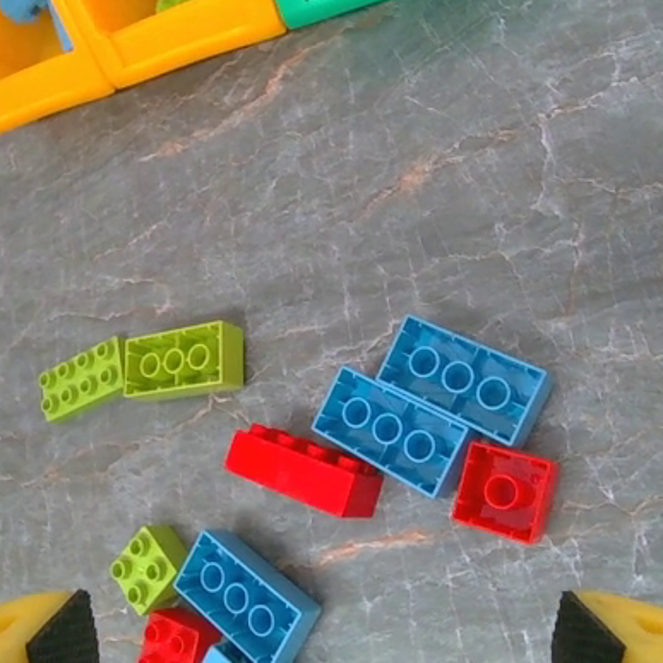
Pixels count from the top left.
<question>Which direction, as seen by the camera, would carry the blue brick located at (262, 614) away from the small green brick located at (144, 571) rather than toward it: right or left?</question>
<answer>right</answer>
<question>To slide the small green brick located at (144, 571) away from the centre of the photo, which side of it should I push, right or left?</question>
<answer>right</answer>
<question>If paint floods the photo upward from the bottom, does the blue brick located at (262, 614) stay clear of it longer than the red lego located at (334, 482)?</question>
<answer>no</answer>
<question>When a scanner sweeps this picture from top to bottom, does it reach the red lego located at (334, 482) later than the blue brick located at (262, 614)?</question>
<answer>no</answer>
